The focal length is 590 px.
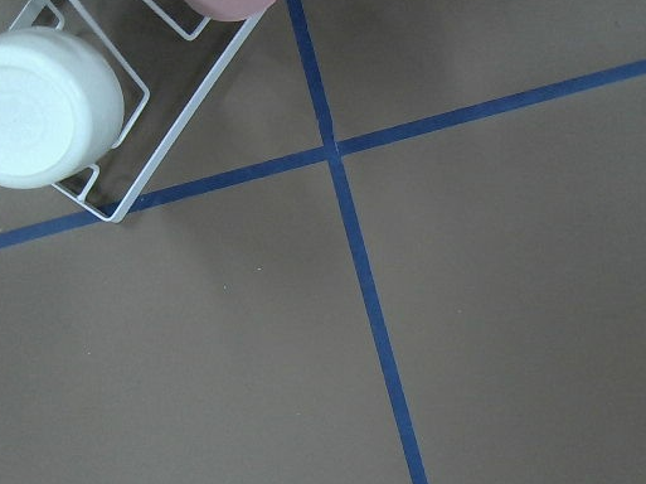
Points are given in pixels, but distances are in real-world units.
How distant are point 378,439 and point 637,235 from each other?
0.220 metres

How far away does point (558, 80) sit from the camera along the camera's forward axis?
1.274 feet

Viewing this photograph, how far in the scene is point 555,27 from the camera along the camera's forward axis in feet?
1.278

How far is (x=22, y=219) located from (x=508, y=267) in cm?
33.0

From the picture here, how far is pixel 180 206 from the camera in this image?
40.0cm

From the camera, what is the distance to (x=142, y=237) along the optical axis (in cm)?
40.1

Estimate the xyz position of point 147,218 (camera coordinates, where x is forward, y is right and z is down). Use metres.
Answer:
(0.401, -0.118, -0.016)

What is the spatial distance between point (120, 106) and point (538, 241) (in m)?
0.269

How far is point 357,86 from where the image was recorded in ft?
1.299

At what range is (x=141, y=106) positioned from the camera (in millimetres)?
397

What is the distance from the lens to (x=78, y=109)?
24.7 centimetres

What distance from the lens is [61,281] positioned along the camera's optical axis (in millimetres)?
403

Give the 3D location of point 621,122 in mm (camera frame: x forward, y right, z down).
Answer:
(385, 199, -79)

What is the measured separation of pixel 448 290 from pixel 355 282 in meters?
0.062

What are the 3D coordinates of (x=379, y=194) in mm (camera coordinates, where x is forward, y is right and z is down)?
(393, 38, -32)

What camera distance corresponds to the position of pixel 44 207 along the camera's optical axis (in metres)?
0.405

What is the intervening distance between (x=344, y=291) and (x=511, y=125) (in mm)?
158

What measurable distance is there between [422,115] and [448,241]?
0.086 m
